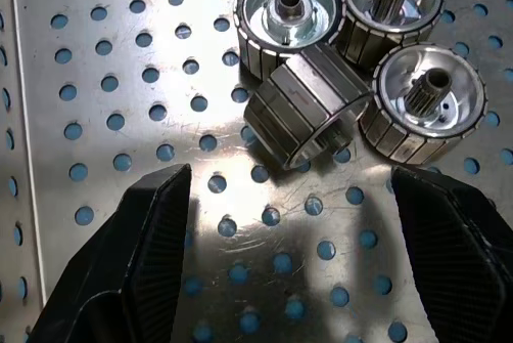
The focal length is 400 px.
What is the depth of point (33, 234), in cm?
12.7
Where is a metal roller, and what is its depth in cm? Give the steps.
Location: (302, 113)
Endpoints: (266, 147), (352, 71)
Span in pixels = sqrt((352 - 266)**2 + (147 - 71)**2) = 115 px
Physical span ~ 3.3 cm
Distance from the camera = focal length * physical span / span in pixels = 400 * 3.3 / 115 = 11.5 cm
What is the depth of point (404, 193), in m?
0.105
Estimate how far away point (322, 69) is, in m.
0.114
